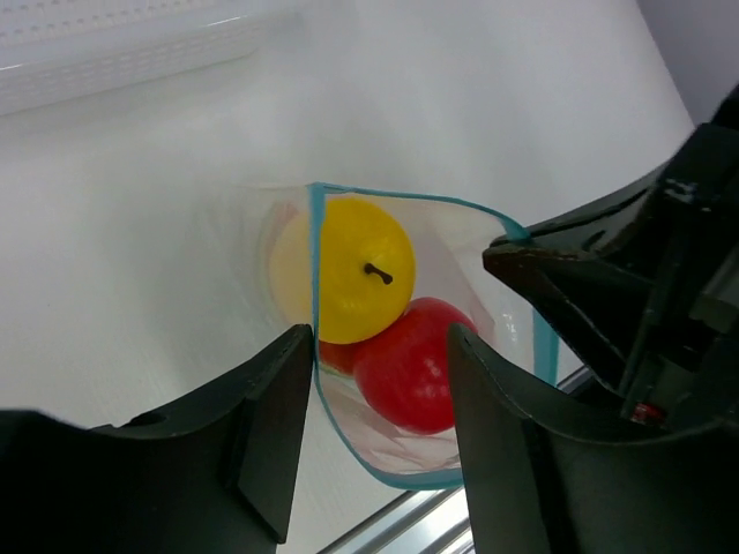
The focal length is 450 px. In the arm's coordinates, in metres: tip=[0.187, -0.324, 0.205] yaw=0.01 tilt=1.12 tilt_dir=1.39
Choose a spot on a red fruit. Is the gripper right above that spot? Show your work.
Red fruit: pixel (401, 366)
Going straight down, the gripper lands at: (283, 357)
Gap right in the picture ≈ 0.045 m
Gap up in the picture ≈ -0.008 m
Picture right, in the arm's axes = (cos(yaw), sin(yaw)) = (cos(0.01), sin(0.01)) = (1.000, 0.010)
Picture up, in the arm's axes = (-sin(yaw), cos(yaw)) = (-0.010, 1.000)
Move = gap right × picture right + gap up × picture up = 0.045 × (1.000, 0.010) + (-0.008) × (-0.010, 1.000) = (0.045, -0.008) m
Target = tip + move = (0.187, -0.324) + (0.045, -0.008) = (0.232, -0.332) m
Length of the move = √(0.045² + (-0.008)²) = 0.046 m
Lined up (within 0.02 m)? 0.046 ≥ 0.02, so no
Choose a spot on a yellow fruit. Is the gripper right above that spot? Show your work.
Yellow fruit: pixel (367, 262)
Going straight down, the gripper lands at: (283, 357)
Gap right in the picture ≈ 0.020 m
Gap up in the picture ≈ 0.042 m
Picture right, in the arm's axes = (cos(yaw), sin(yaw)) = (cos(0.01), sin(0.01)) = (1.000, 0.010)
Picture up, in the arm's axes = (-sin(yaw), cos(yaw)) = (-0.010, 1.000)
Move = gap right × picture right + gap up × picture up = 0.020 × (1.000, 0.010) + 0.042 × (-0.010, 1.000) = (0.020, 0.042) m
Target = tip + move = (0.187, -0.324) + (0.020, 0.042) = (0.207, -0.282) m
Length of the move = √(0.020² + 0.042²) = 0.047 m
Lined up (within 0.02 m)? 0.047 ≥ 0.02, so no
